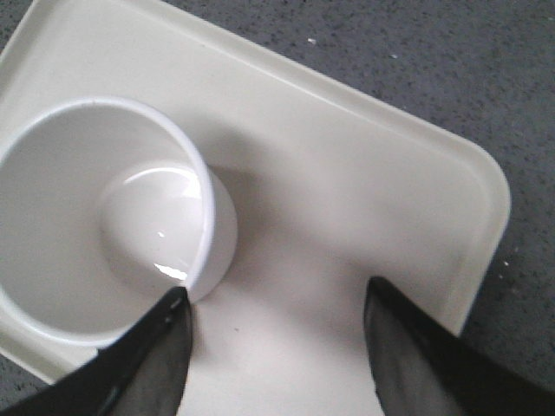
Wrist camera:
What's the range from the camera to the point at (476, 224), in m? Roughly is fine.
About 0.24 metres from the camera.

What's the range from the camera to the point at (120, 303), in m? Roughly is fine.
About 0.23 metres from the camera.

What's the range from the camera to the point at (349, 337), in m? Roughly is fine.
About 0.23 metres from the camera.

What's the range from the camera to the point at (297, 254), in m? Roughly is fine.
About 0.24 metres from the camera.

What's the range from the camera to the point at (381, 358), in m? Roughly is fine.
About 0.10 metres from the camera.

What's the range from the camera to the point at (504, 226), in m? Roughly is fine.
About 0.23 metres from the camera.

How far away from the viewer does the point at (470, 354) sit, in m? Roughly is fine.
It's about 0.08 metres away.

